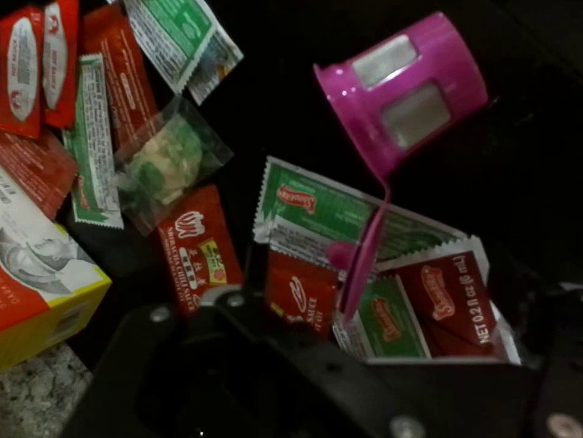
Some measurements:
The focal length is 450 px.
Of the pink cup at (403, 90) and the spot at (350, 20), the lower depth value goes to the pink cup at (403, 90).
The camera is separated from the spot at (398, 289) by 18.9 cm.
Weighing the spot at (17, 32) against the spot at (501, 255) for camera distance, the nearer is the spot at (501, 255).
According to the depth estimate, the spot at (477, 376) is 9.2 cm from the camera.
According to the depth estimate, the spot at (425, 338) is 18.8 cm from the camera.
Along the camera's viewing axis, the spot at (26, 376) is 34.2 cm out.
